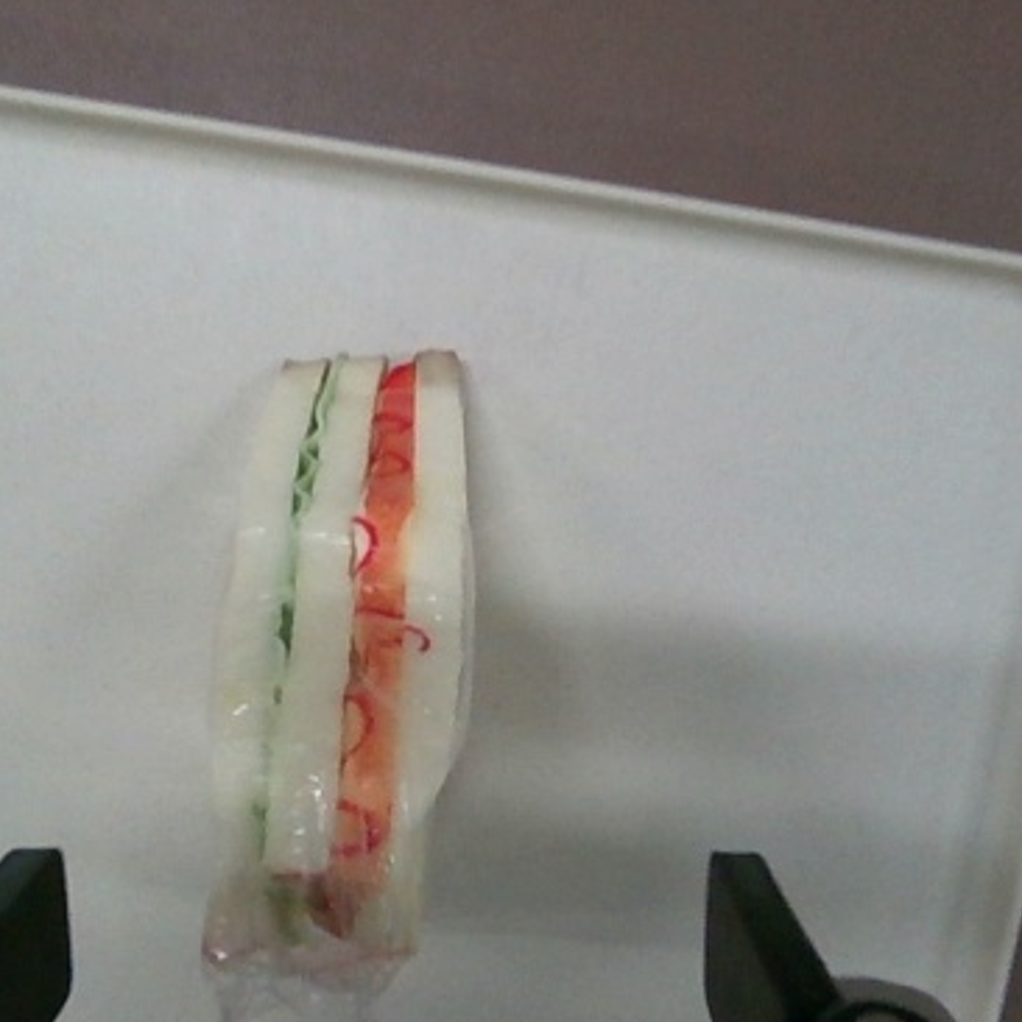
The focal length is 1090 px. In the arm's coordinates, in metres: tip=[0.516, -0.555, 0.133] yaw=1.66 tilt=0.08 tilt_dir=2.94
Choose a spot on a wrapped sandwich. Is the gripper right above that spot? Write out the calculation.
Wrapped sandwich: at (347, 671)
Spot straight below the gripper: (405, 787)
Error right in the image ≈ -0.012 m
Error up in the image ≈ 0.018 m
Image right, in the arm's axes = (cos(yaw), sin(yaw)) = (cos(1.66), sin(1.66)) = (-0.089, 0.996)
Image up, in the arm's axes = (-sin(yaw), cos(yaw)) = (-0.996, -0.089)
Move = error right · image right + error up · image up = -0.012 · (-0.089, 0.996) + 0.018 · (-0.996, -0.089) = (-0.017, -0.014) m
New position = tip + move = (0.516, -0.555) + (-0.017, -0.014) = (0.499, -0.569) m
Distance to move = √((-0.017)² + (-0.014)²) = 0.022 m
Lined up (within 0.02 m)? 0.022 ≥ 0.02, so no
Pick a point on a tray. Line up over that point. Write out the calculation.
Tray: at (774, 534)
Spot straight below the gripper: (405, 787)
Error right in the image ≈ 0.096 m
Error up in the image ≈ 0.036 m
Image right, in the arm's axes = (cos(yaw), sin(yaw)) = (cos(1.66), sin(1.66)) = (-0.089, 0.996)
Image up, in the arm's axes = (-sin(yaw), cos(yaw)) = (-0.996, -0.089)
Move = error right · image right + error up · image up = 0.096 · (-0.089, 0.996) + 0.036 · (-0.996, -0.089) = (-0.044, 0.092) m
New position = tip + move = (0.516, -0.555) + (-0.044, 0.092) = (0.472, -0.463) m
Distance to move = √((-0.044)² + 0.092²) = 0.102 m
Lined up to begin with (within 0.02 m)? 0.102 ≥ 0.02, so no
